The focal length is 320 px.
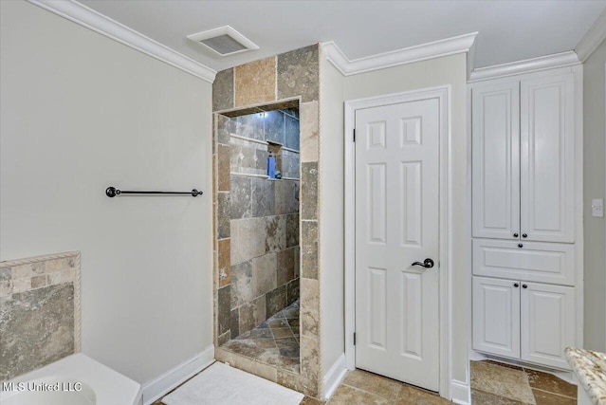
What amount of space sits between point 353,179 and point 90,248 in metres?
1.70

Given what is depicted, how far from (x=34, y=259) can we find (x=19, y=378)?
20.2 inches

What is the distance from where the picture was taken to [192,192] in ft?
7.35

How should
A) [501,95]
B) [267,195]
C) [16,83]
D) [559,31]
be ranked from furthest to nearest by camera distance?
[267,195] > [501,95] > [559,31] > [16,83]

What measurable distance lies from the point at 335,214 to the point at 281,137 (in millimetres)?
1414

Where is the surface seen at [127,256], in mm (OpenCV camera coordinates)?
(-1047, 322, 1885)

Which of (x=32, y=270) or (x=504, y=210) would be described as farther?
(x=504, y=210)

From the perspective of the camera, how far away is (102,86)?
1.75 meters

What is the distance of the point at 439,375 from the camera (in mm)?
2067

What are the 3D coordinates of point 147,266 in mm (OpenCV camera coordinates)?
(-982, 401, 1995)

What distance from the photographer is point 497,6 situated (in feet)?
5.25

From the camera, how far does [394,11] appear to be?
1647mm

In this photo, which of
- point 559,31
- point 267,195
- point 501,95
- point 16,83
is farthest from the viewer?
point 267,195

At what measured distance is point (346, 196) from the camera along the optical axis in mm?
2345

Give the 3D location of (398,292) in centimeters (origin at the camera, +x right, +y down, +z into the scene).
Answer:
(67, 63, 220)

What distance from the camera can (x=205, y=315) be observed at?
2.44 m

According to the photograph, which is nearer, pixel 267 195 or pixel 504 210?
pixel 504 210

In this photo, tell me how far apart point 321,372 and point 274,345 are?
25.4 inches

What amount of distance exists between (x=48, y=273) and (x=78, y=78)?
3.27 feet

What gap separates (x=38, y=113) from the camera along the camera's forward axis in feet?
4.88

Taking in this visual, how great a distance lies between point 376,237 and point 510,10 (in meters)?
1.51

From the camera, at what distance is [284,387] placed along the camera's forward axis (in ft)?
7.08

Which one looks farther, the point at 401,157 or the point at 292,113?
the point at 292,113
